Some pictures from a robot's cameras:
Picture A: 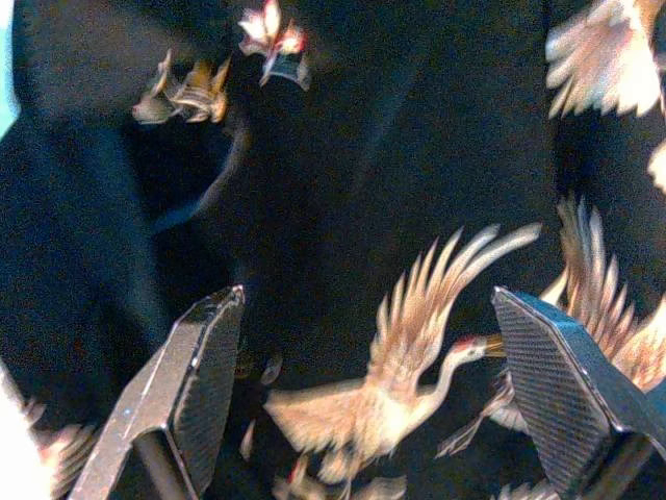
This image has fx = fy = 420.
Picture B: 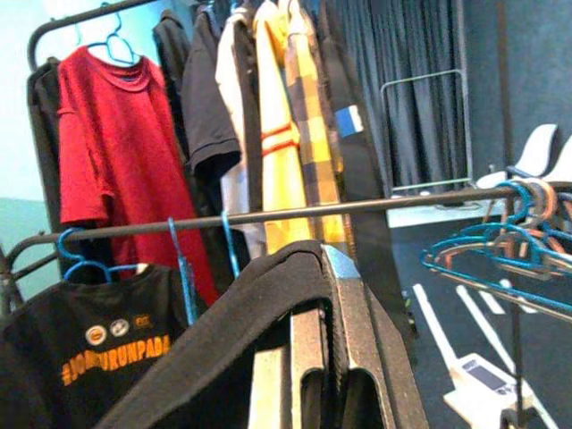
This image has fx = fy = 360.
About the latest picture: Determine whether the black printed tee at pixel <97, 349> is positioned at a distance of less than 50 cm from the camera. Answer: no
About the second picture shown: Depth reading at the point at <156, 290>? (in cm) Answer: 67.1
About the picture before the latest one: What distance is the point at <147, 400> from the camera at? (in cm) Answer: 7.4
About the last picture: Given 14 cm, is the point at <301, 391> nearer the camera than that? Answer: yes
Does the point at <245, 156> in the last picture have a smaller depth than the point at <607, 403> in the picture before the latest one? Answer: no
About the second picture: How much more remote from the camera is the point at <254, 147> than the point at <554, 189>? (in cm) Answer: 14.1
